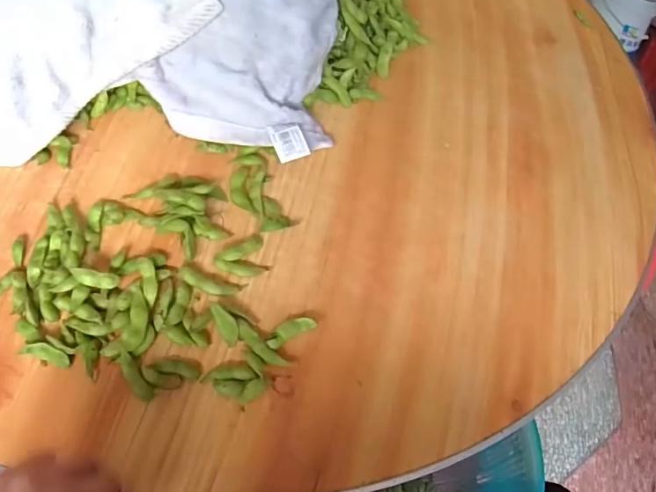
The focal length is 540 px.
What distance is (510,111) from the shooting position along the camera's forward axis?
0.56m

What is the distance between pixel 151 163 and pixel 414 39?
1.089 feet

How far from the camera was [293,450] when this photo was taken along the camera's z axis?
36.0 cm

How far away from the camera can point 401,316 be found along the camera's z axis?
1.378 ft

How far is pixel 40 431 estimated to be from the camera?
342mm

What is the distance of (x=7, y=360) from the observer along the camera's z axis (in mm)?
368

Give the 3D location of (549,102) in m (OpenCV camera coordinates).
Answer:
(0.264, -0.166, 0.574)

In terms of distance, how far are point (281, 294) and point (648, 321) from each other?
1.32 metres

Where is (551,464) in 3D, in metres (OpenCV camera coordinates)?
(0.549, 0.456, 1.108)

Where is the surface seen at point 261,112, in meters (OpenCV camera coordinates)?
(-0.055, -0.121, 0.481)

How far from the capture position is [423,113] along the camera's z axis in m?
0.54

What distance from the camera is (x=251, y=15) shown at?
0.46m

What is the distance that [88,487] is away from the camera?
0.845ft

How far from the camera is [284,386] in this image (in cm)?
38.2
